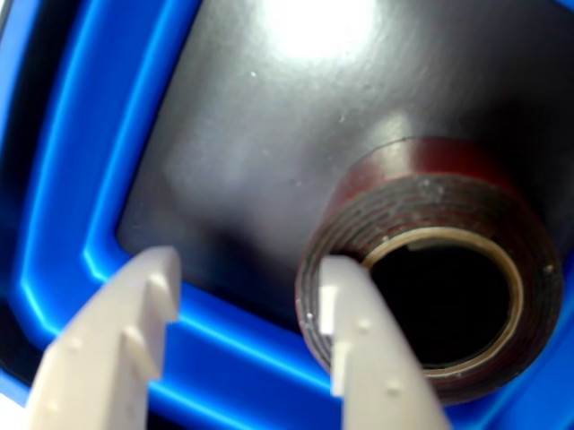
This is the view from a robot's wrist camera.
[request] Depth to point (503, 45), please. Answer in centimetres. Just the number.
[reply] 10.2
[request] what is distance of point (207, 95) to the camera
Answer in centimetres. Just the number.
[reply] 12.5
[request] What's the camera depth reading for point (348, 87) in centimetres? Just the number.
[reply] 11.5
